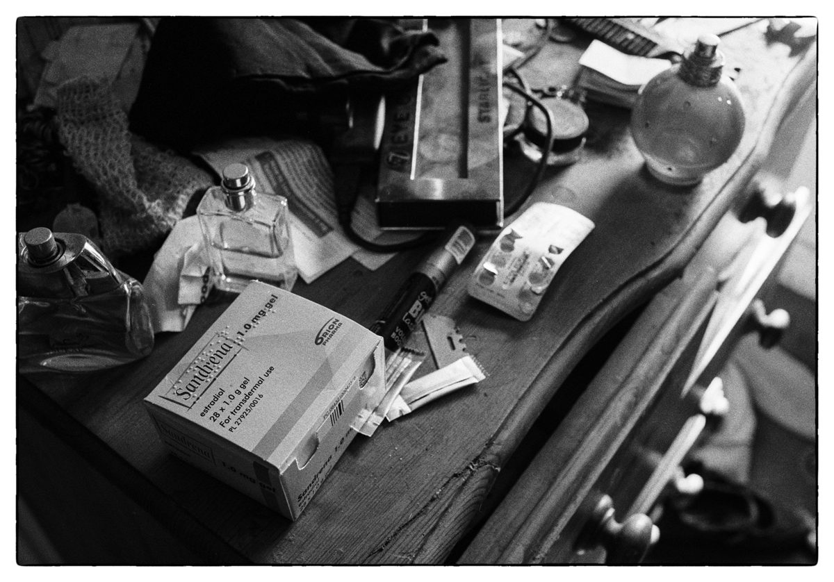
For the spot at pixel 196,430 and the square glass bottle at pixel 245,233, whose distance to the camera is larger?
the square glass bottle at pixel 245,233
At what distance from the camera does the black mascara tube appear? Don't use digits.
eighty-four centimetres
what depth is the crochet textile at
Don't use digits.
eighty-six centimetres
